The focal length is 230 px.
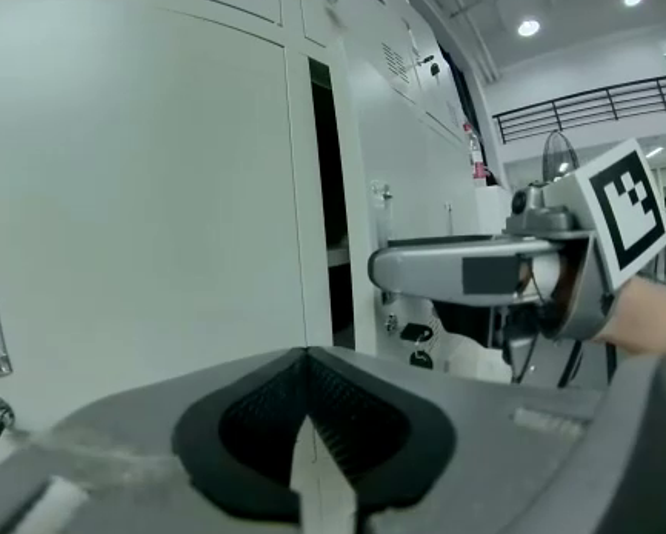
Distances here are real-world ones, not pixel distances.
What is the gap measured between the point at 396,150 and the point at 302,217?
18.4 cm

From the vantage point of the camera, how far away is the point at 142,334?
106 millimetres

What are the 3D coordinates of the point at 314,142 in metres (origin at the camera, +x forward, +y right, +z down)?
(0.186, -0.014, -0.110)

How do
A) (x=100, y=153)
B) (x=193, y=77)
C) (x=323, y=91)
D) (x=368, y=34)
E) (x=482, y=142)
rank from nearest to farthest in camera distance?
1. (x=100, y=153)
2. (x=193, y=77)
3. (x=323, y=91)
4. (x=368, y=34)
5. (x=482, y=142)

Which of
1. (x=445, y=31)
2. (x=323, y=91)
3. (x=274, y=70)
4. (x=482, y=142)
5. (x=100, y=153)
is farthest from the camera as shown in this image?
(x=482, y=142)

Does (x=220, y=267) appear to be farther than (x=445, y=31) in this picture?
No

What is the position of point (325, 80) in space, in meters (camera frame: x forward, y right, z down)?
(0.194, -0.002, -0.191)

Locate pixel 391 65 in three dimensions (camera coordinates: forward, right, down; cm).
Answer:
(29.4, 10.8, -32.2)

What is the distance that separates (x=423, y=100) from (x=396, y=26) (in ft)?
0.584

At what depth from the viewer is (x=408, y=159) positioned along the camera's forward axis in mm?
304

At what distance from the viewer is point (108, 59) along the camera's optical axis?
6.8 centimetres

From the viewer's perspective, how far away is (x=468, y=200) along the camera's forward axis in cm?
54.6

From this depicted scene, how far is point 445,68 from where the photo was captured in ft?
1.765

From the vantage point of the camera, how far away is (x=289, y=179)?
170 mm

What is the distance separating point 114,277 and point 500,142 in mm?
6754

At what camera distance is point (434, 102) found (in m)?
0.413

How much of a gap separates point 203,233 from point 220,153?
0.184ft

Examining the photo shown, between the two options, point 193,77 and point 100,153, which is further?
point 193,77

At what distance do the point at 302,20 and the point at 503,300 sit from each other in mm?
313

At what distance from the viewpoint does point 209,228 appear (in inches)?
5.15

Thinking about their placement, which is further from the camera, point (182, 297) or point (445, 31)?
point (445, 31)

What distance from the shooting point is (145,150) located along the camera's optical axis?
98 mm

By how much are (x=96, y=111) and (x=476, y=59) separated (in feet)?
22.401
